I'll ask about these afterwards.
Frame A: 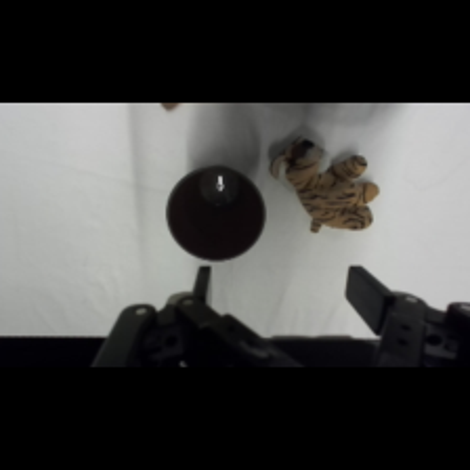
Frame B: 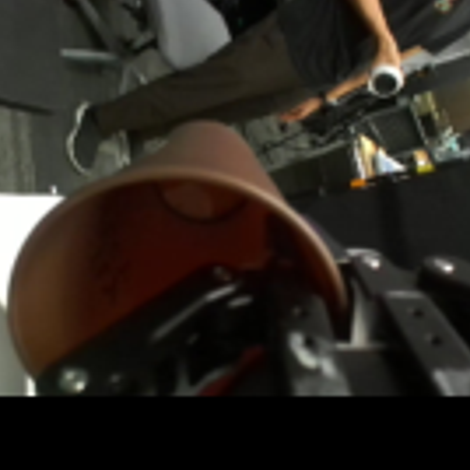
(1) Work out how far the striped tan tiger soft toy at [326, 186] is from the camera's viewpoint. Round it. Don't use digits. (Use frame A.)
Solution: thirty-two centimetres
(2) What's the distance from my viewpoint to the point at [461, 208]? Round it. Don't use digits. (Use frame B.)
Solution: ninety-three centimetres
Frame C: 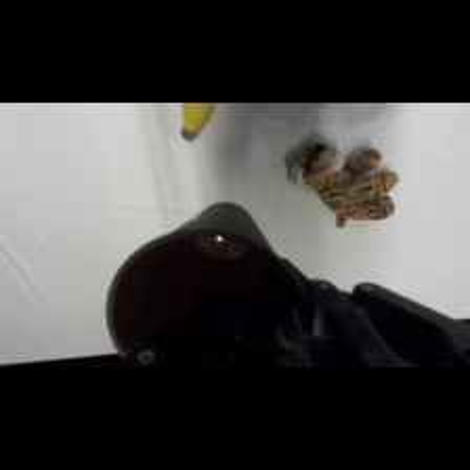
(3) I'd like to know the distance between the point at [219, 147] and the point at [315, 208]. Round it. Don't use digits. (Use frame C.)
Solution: seventeen centimetres
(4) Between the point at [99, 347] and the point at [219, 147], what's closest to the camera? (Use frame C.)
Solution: the point at [219, 147]
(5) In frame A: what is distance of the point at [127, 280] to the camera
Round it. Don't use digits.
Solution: forty-two centimetres
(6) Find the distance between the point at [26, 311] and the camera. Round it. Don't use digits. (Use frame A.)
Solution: forty-four centimetres
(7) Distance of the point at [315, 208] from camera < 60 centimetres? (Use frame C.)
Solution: yes
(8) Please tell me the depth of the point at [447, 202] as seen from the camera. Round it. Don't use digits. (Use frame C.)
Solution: thirty-eight centimetres
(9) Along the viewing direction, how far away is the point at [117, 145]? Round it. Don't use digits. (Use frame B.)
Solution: one hundred eighty-three centimetres
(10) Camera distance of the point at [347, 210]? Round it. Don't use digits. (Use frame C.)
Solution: thirty-four centimetres
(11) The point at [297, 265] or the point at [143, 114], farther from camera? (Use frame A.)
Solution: the point at [297, 265]
